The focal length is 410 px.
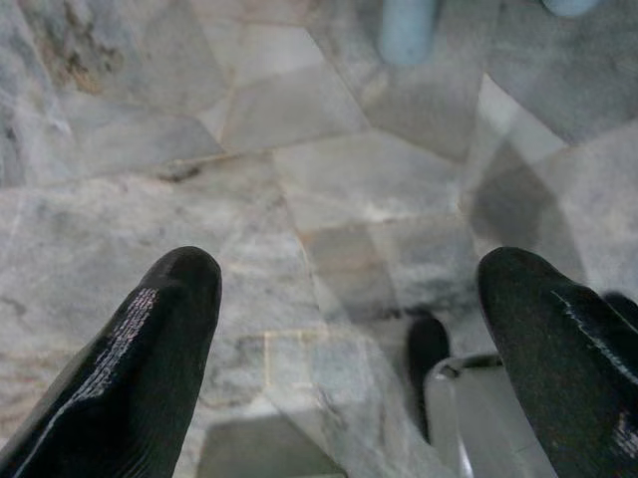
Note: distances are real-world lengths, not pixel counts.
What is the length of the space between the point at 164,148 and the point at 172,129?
0.120 feet

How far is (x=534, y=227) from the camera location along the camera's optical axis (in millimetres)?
639

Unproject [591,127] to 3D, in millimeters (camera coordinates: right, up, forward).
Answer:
(414, 172, 625)

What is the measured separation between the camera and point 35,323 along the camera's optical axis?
0.740m

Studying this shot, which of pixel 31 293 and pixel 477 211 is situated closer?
pixel 477 211

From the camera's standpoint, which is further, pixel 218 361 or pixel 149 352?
pixel 218 361

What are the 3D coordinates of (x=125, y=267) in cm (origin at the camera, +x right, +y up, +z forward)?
(-36.0, -5.3, 71.7)

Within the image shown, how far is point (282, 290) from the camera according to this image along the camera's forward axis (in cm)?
67.7

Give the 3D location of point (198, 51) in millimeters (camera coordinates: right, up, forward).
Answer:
(-226, 332, 710)

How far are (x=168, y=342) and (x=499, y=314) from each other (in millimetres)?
70

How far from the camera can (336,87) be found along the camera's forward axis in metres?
0.677

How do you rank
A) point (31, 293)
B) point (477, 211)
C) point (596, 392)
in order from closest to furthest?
1. point (596, 392)
2. point (477, 211)
3. point (31, 293)

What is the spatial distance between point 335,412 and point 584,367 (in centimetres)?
65.2

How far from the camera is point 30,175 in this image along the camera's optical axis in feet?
2.466

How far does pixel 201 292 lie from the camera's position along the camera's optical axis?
3.30 inches

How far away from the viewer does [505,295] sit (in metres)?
0.088

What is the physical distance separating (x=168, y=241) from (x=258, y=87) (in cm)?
31.2

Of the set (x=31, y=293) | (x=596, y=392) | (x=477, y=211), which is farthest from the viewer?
(x=31, y=293)

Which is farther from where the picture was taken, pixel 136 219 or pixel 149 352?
pixel 136 219

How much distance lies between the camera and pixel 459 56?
2.153 ft

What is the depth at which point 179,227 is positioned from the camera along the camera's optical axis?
2.315 ft

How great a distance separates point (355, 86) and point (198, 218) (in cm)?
35.1

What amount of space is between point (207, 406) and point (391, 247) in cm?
41.3
